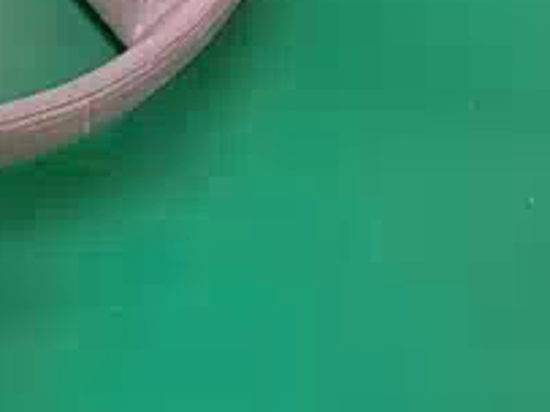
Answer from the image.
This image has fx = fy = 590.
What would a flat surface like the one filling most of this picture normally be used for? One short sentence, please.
A flat surface like this is normally used for setting things down or working on.
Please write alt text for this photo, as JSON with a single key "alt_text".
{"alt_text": "Blurry close-up of a green surface with part of a curved, pale pinkish-grey object in the upper left corner."}
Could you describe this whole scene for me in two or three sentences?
A plain, smooth green surface fills most of the view, with a few tiny pale specks on it. In the upper left, part of a curved, pale pinkish-grey object comes into the frame and casts a soft shadow on the green. The picture is blurry and blocky, so it's hard to tell what the curved object is.
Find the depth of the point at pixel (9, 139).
Roughly 17.2 cm
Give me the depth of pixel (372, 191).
Roughly 31.3 cm
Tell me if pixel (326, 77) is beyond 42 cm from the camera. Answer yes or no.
No
